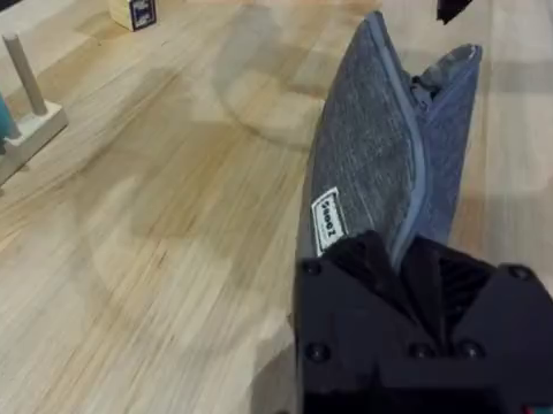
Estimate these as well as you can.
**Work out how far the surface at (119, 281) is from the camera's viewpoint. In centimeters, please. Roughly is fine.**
Its depth is about 24 cm.

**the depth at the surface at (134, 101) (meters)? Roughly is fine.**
0.34 m, roughly.

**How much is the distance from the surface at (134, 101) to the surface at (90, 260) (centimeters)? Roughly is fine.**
It's about 15 cm.

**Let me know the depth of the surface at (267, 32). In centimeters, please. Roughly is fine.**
Looks like 43 cm.

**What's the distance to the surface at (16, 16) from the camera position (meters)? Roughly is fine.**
0.39 m, roughly.

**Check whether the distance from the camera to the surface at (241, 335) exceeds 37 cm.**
no

